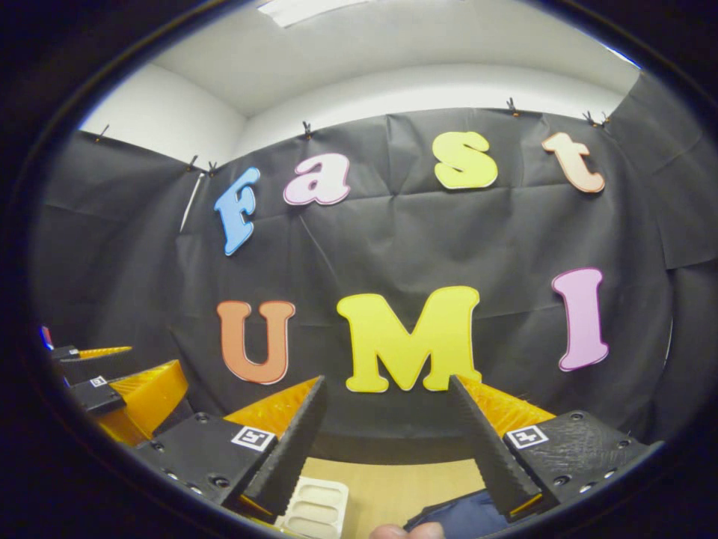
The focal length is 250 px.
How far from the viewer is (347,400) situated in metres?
0.553

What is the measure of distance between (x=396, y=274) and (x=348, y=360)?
0.279 meters

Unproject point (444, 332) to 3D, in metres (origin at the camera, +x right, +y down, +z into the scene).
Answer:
(0.200, 0.168, 0.528)

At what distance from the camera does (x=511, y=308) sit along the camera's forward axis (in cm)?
48.9

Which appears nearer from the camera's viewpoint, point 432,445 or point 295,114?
point 432,445

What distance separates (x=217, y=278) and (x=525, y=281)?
0.935 metres

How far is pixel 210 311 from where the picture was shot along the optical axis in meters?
0.698

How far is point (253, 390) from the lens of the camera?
598mm

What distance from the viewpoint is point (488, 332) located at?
0.495 metres

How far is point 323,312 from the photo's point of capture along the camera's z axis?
62.4 centimetres

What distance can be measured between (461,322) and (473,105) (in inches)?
36.27

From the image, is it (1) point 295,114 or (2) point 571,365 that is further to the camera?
(1) point 295,114

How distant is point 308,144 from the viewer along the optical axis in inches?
30.08

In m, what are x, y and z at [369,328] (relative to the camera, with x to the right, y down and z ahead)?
(0.023, 0.165, 0.581)

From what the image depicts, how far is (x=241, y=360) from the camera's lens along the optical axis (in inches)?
24.84

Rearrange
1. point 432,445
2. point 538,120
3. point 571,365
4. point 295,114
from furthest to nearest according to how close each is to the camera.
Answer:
point 295,114 > point 538,120 > point 432,445 > point 571,365

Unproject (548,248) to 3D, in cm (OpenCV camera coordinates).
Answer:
(48.4, -6.6, 48.0)

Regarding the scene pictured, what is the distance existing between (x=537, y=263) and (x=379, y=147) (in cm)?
60.6

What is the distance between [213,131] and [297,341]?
1359mm

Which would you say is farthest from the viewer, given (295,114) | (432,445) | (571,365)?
(295,114)

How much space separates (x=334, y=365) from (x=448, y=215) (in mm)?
534

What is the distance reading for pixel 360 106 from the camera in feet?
3.017
